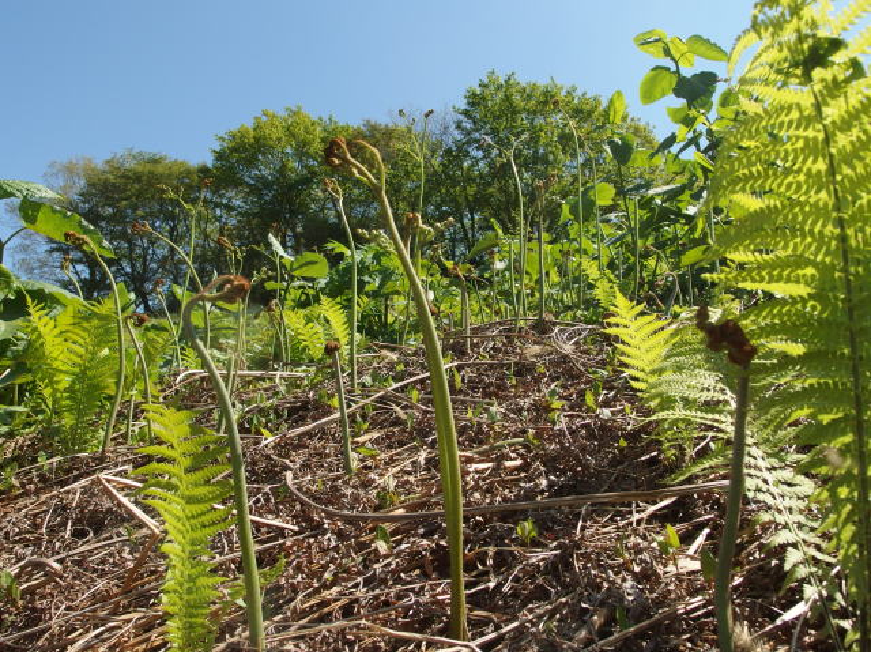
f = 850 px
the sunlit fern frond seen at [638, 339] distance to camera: 1323 millimeters
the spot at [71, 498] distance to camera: 1542 millimeters
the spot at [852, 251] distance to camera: 862 millimeters
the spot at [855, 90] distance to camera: 861 millimeters
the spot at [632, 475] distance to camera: 1288 millimeters
